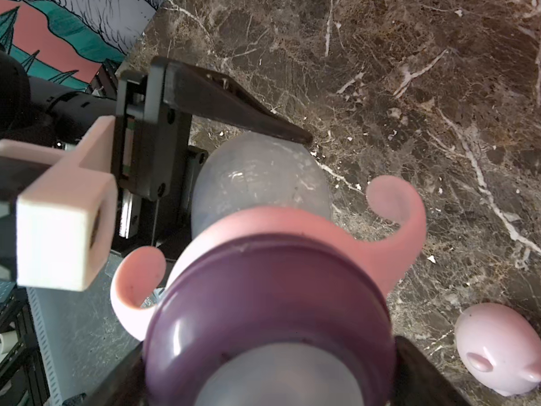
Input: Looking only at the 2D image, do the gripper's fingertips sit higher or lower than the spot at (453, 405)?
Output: Higher.
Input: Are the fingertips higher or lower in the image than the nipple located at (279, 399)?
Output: Higher.
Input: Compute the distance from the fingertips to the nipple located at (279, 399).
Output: 1.2 in.
